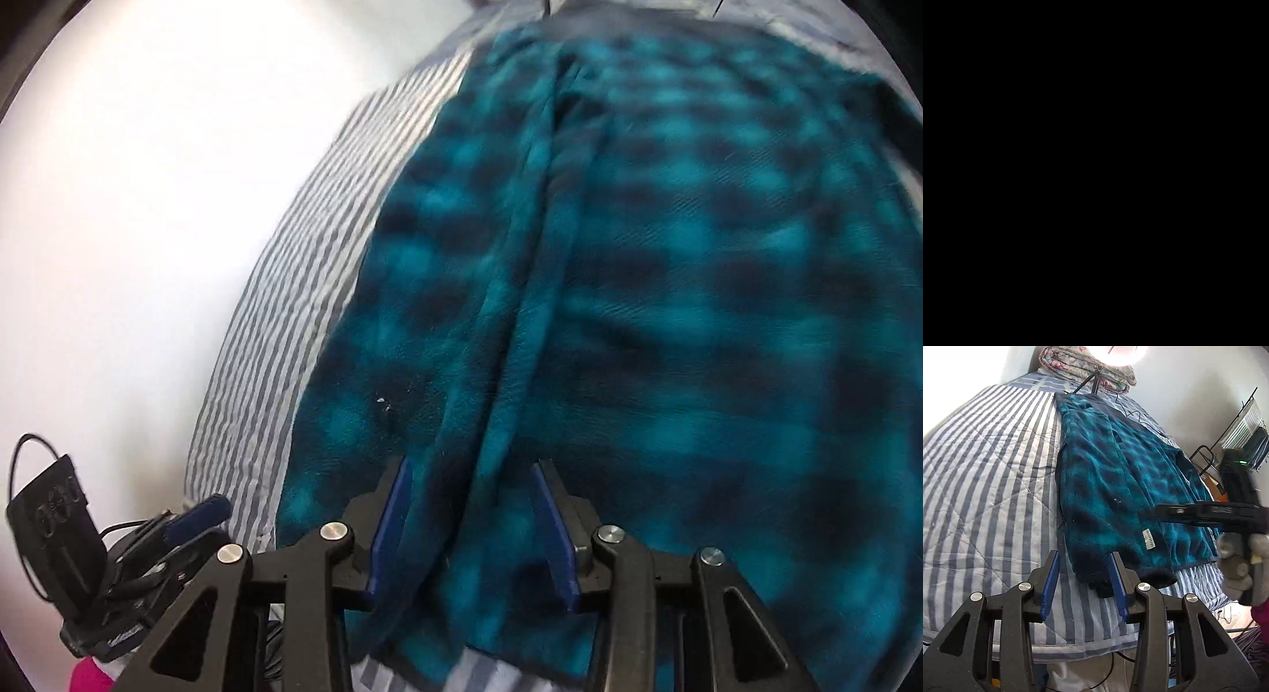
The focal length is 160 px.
[INFO] spatial distance the teal plaid fleece at (x=1108, y=479) to the bed at (x=957, y=484): 24cm
[INFO] measured depth of the spot at (x=1104, y=475): 26cm
[INFO] foreground pick, the spot at (x=1209, y=584) vs the bed at (x=957, y=484): the bed at (x=957, y=484)
[INFO] the spot at (x=1104, y=475) distance from the spot at (x=1184, y=472): 41cm
[INFO] the teal plaid fleece at (x=1108, y=479) depth from viewpoint: 26cm
[INFO] camera range to the spot at (x=1136, y=554): 20cm
